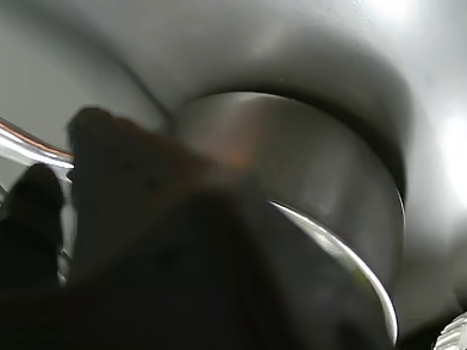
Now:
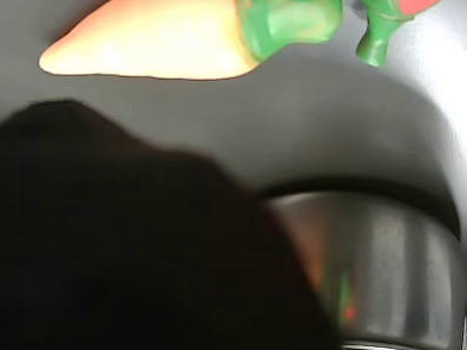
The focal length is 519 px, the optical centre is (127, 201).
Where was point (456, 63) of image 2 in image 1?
out of view
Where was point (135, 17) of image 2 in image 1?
out of view
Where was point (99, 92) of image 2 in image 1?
out of view
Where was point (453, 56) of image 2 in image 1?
out of view
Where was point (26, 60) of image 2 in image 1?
out of view
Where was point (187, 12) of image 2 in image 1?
out of view
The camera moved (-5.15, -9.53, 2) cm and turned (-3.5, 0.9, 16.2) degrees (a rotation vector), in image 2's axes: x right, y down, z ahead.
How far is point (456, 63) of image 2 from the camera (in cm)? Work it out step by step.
Match in image 1: out of view, so can't triangulate
Depth by eye: about 18.4 cm
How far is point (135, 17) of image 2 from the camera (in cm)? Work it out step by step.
Match in image 1: out of view, so can't triangulate
Depth by eye: about 18.6 cm
